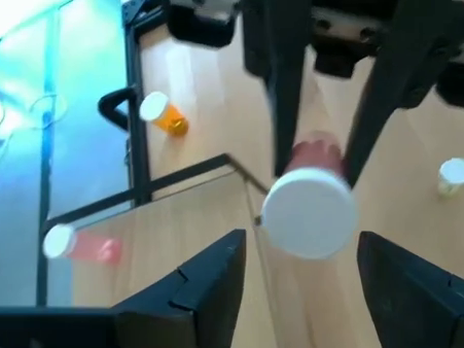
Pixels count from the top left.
width across the white cap seen at (x=310, y=207) (metres)	0.027
